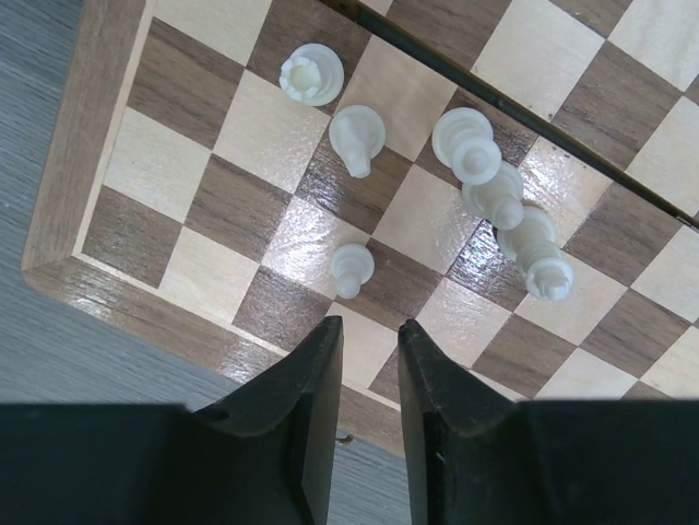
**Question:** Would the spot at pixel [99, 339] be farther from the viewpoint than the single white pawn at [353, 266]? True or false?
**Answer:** True.

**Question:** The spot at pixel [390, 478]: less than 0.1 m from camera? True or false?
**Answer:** False.

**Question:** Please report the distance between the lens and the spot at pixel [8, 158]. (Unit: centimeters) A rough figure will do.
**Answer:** 20 cm.

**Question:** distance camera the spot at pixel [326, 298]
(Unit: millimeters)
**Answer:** 180 mm.

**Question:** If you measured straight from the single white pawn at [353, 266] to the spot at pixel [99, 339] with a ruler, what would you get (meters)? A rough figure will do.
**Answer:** 0.14 m.

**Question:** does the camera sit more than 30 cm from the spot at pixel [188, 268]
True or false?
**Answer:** False.

